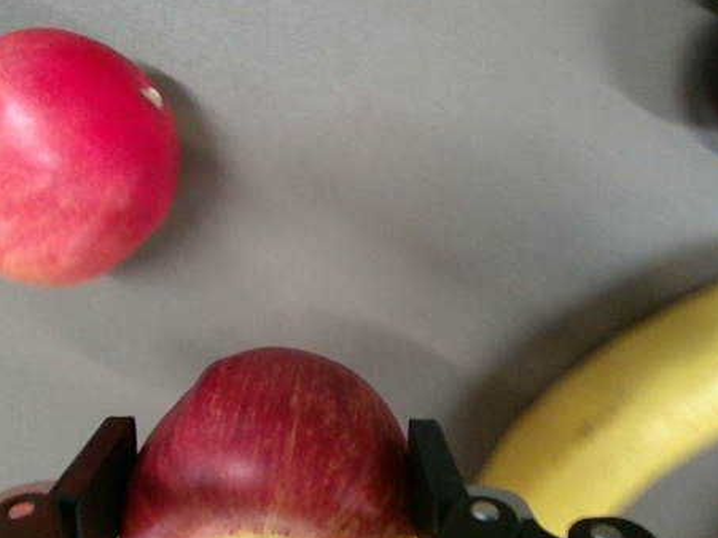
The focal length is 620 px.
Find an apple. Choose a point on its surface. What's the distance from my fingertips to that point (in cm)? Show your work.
Where the fingertips would meet: pixel (270, 464), depth ≈ 16.4 cm
Apple: pixel (269, 502), depth ≈ 12.4 cm
Forward = object depth − fingertip depth = 12.4 − 16.4 = -4.0 cm
Right of the fingertips ≈ 0.2 cm
Down from the fingertips ≈ -0.8 cm
Straight-line distance = √(forward² + right² + down²) = √((-4.0)² + 0.2² + (-0.8)²) = 4.1 cm
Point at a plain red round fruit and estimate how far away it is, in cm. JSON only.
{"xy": [46, 144], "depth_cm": 16.2}
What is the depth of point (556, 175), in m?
0.22
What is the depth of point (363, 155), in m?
0.23
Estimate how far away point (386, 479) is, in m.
0.13
